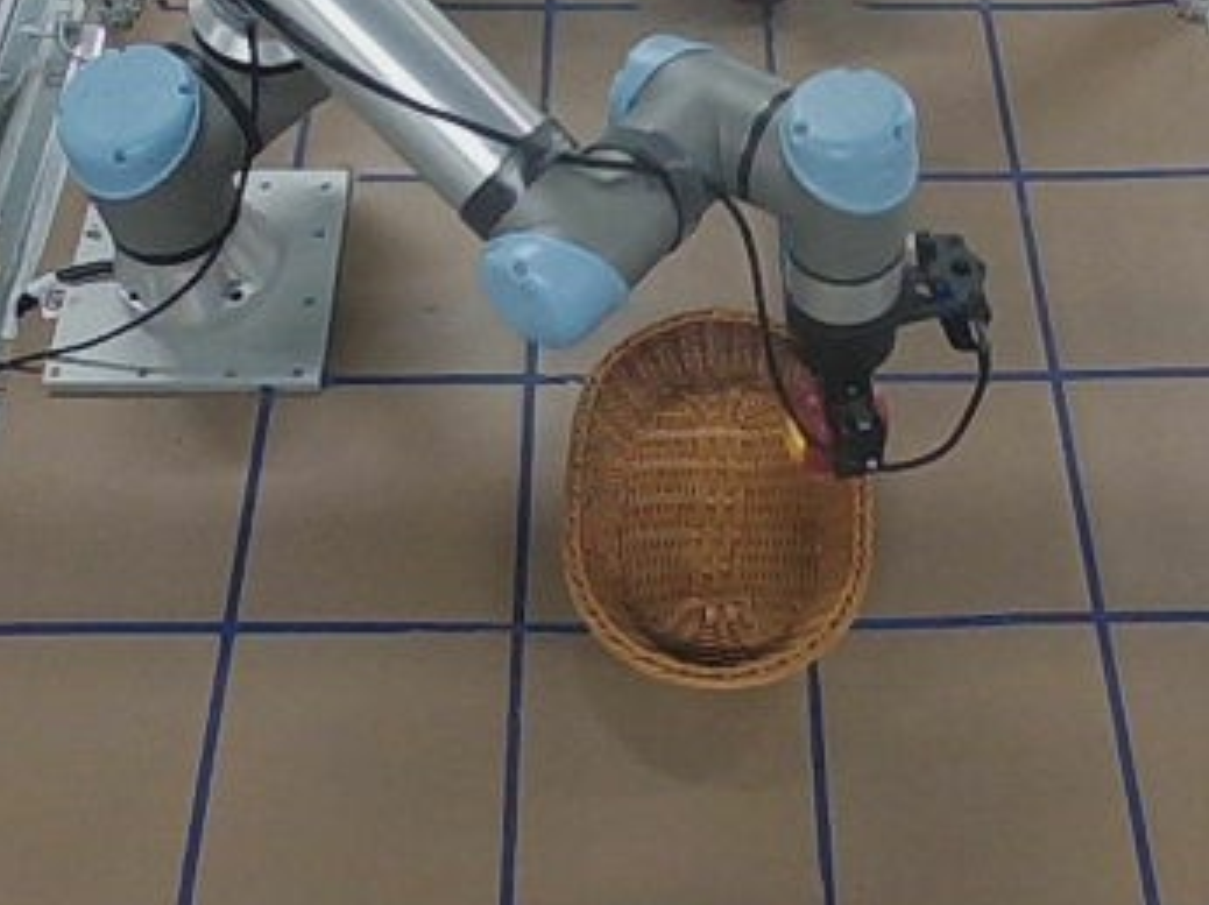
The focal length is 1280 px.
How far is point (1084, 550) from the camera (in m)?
1.091
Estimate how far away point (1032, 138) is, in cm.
131.7
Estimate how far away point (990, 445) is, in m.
1.147
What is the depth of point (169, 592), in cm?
107.9
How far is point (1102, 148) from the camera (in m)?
1.311
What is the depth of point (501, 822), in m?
0.983
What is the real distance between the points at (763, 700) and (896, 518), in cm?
20.3
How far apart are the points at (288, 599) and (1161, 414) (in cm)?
78.4
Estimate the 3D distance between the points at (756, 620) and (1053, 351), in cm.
39.5
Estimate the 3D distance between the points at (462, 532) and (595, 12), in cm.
63.9
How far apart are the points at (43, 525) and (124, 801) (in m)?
0.265
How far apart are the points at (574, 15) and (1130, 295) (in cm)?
65.8
